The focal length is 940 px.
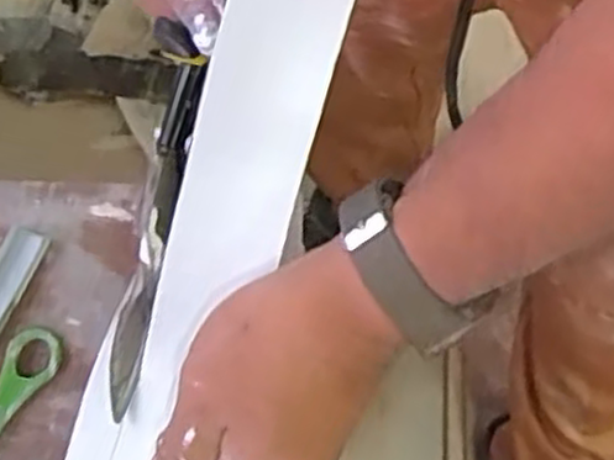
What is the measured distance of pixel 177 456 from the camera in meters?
0.333

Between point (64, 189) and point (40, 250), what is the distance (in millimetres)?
38

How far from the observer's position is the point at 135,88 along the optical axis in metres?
1.191

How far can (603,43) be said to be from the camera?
0.258 metres

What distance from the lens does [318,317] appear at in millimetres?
304

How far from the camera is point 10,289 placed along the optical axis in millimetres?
493

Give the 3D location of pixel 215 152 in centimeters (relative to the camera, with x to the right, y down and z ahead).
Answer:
(-3.2, -2.7, 32.7)

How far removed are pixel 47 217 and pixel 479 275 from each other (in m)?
0.298

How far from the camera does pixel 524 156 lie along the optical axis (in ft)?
0.877

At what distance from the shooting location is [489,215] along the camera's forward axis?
10.73 inches

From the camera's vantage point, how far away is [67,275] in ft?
1.633

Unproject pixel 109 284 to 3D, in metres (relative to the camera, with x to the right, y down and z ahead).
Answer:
(-0.104, 0.029, 0.496)

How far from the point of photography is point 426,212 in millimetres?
289

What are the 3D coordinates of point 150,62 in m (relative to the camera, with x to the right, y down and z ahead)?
(-0.196, -0.210, 1.171)
